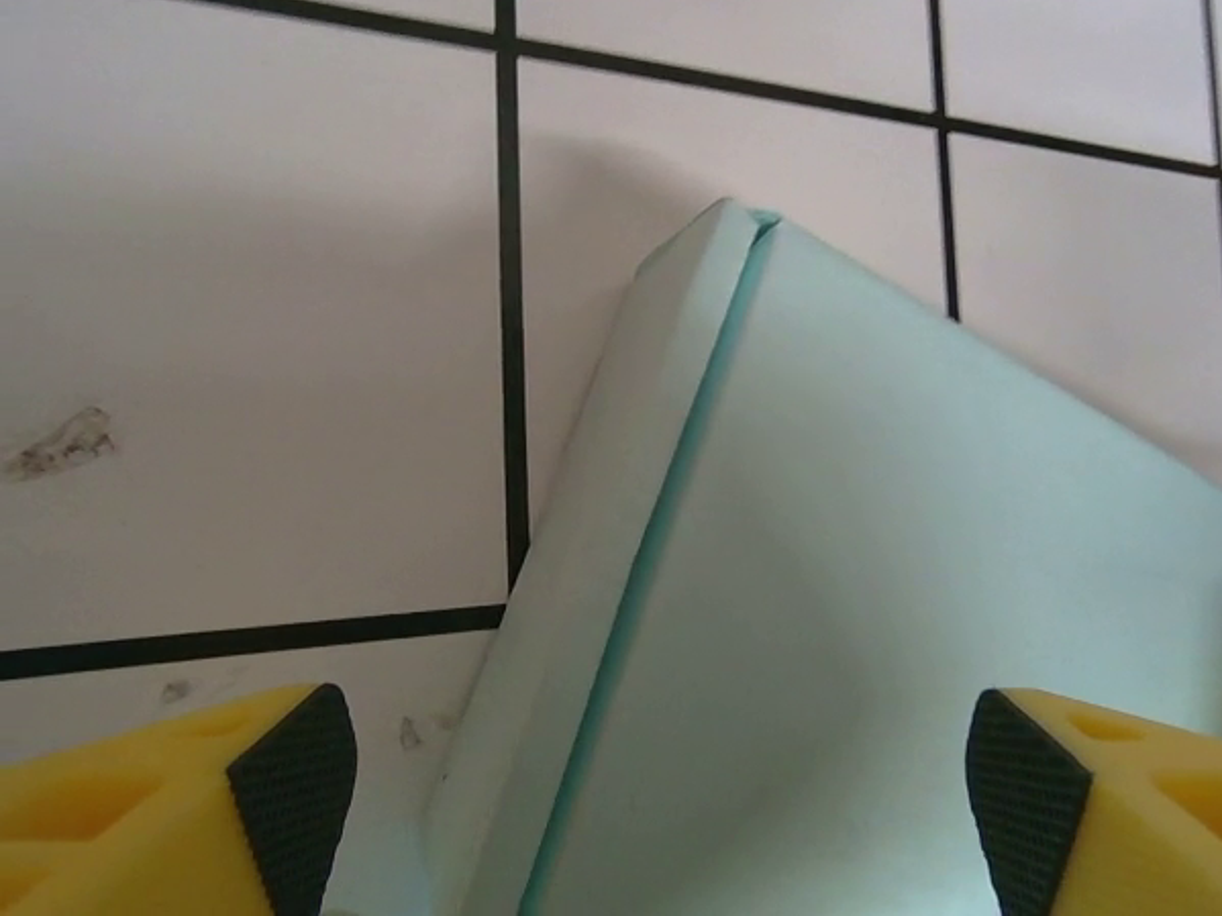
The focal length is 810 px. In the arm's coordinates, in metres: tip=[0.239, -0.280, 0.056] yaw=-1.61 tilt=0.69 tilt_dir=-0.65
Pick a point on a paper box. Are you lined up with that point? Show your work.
Paper box: at (857, 613)
Going straight down, the gripper lands at: (634, 710)
Offset right in the image: about 0.034 m
Offset up in the image: about 0.009 m
Image right, in the arm's axes = (cos(yaw), sin(yaw)) = (cos(-1.61), sin(-1.61)) = (-0.039, -0.999)
Image up, in the arm's axes = (-sin(yaw), cos(yaw)) = (0.999, -0.039)
Move = offset right * image right + offset up * image up = 0.034 * (-0.039, -0.999) + 0.009 * (0.999, -0.039) = (0.008, -0.034) m
Target = tip + move = (0.239, -0.280) + (0.008, -0.034) = (0.247, -0.314) m
Length of the move = sqrt(0.008^2 + (-0.034)^2) = 0.035 m
Lined up (within 0.02 m)? 0.035 >= 0.02, so no
